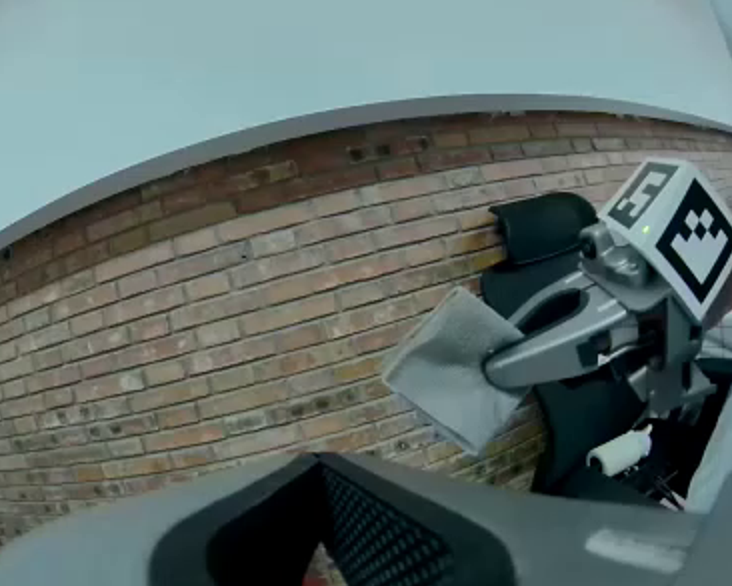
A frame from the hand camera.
> Give the depth of the spot at pixel [523, 431] relative to the camera. Give it in inches. Number only.
32.9
> Estimate how far from the lens the spot at pixel [507, 215] is. Give it in inches. Number only.
26.9
> What's the distance to the spot at pixel [397, 459] from the camera position, in inches? Number only.
29.4
> does the spot at pixel [113, 113] sit closer to the lens than the spot at pixel [511, 85] does
Yep
